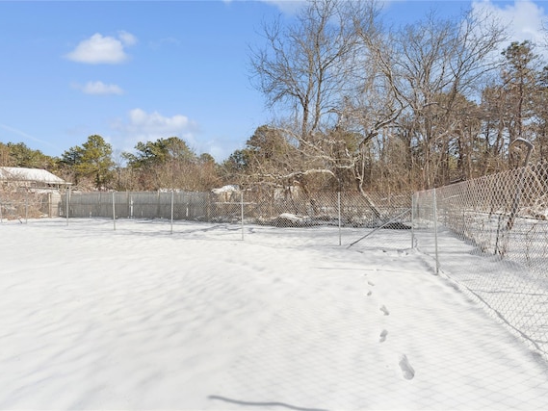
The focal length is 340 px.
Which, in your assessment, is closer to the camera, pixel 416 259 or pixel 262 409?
pixel 262 409

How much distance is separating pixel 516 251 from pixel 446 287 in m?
2.18

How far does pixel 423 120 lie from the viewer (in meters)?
16.7

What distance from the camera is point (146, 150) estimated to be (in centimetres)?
4001

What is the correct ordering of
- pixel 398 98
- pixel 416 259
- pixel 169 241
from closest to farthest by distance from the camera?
pixel 416 259, pixel 169 241, pixel 398 98

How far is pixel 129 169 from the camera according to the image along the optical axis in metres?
39.2

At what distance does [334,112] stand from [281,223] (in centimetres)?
587

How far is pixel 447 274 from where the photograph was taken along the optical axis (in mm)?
5915

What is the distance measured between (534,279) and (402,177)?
12009 mm

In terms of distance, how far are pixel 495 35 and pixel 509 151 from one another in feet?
20.2

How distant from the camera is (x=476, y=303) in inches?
170

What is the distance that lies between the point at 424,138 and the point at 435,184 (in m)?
2.57

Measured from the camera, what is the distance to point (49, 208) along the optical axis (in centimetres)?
2341

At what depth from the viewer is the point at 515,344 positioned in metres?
3.09

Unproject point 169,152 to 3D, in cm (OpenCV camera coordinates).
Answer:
(-1140, -576, 3736)

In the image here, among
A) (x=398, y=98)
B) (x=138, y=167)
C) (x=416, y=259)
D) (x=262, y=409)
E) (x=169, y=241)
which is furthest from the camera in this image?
(x=138, y=167)

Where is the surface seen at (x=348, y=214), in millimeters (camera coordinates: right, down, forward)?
(3373, 395, 15367)

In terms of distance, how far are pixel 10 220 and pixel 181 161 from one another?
16.5m

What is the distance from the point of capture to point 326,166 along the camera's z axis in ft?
54.5

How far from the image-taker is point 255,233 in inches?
539

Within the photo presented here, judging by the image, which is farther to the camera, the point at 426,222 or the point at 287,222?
the point at 287,222

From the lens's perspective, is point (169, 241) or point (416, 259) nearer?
point (416, 259)

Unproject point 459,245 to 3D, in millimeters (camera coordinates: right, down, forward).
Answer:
(4811, 1047, 8676)
